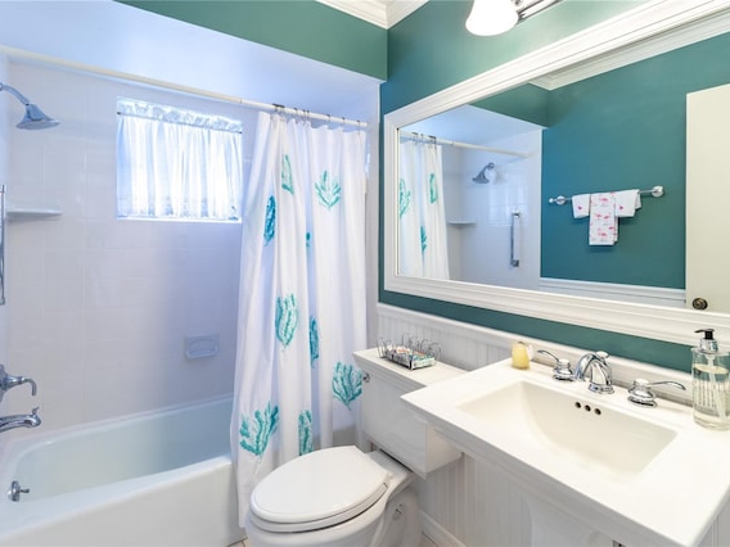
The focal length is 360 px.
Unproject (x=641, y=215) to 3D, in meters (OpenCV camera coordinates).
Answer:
(0.81, -0.17, 1.04)

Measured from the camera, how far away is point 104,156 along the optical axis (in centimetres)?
207

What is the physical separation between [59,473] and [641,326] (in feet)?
8.67

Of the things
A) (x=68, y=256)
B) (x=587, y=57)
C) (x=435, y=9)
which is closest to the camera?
(x=587, y=57)

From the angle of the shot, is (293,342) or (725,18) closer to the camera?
(725,18)

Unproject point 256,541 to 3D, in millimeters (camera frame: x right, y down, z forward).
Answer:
(-352, 875, 1197)

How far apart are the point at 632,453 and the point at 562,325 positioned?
0.43 meters

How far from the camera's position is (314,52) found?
1733 mm

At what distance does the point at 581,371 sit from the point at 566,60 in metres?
0.99

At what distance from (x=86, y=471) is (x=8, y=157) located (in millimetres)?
1649

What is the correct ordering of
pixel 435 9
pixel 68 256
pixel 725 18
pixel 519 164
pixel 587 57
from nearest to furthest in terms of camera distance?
pixel 725 18, pixel 587 57, pixel 519 164, pixel 435 9, pixel 68 256

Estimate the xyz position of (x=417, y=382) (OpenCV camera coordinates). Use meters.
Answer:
(0.20, 0.41, 1.37)

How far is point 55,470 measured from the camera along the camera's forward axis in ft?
6.20

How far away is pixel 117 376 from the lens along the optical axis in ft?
7.06

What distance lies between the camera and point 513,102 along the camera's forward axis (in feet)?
4.52

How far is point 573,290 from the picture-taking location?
1.19 meters

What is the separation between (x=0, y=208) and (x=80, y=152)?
759 mm

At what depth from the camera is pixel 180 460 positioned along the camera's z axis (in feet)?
7.22

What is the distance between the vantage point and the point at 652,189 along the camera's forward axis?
1.01 metres

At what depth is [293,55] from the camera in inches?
66.8

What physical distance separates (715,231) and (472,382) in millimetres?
743

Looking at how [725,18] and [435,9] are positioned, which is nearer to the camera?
[725,18]

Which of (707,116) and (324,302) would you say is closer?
(707,116)
